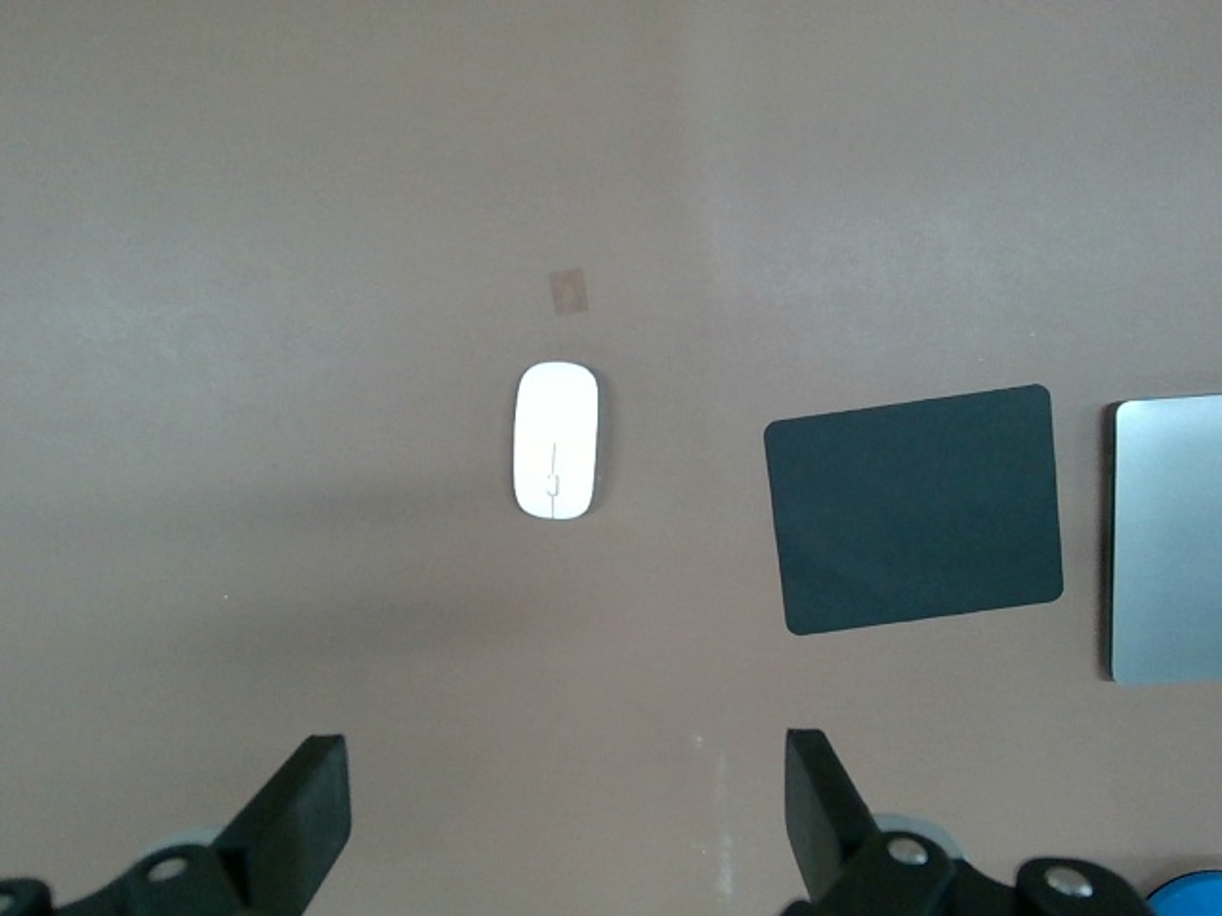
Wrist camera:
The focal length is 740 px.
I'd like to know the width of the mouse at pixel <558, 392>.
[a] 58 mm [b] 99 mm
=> [a]
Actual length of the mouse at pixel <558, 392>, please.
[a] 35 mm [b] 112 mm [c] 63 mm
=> [b]
